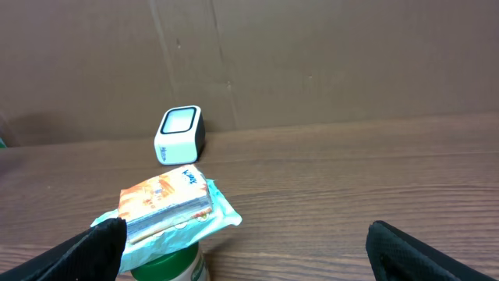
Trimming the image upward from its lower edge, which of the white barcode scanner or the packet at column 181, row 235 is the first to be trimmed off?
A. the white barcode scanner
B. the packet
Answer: B.
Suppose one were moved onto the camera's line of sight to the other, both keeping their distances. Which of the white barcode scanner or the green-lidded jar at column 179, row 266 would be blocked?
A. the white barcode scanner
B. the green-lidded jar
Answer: A.
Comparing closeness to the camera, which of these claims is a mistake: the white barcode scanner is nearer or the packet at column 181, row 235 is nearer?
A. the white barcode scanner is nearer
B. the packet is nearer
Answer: A.
